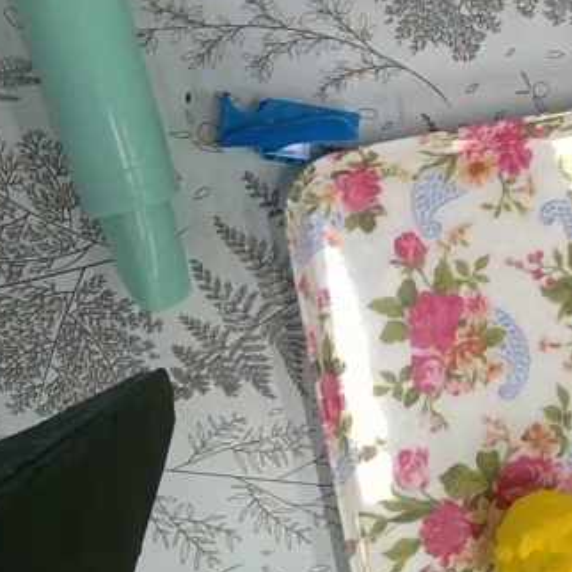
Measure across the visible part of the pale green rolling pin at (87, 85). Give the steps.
Actual size ≈ 3.1 cm
Endpoints: (46, 97), (144, 70)
Size in the image = √((144 - 46)² + (97 - 70)²) = 102 px
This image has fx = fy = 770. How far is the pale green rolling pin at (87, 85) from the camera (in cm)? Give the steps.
Depth = focal length × actual size / size in the image = 770 × 3.1 / 102 = 23.4 cm
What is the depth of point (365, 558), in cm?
31.3
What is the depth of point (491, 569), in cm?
33.5
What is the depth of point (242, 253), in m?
0.28
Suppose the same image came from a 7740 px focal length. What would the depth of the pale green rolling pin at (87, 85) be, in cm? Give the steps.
Depth = focal length × actual size / size in the image = 7740 × 3.1 / 102 = 235.2 cm
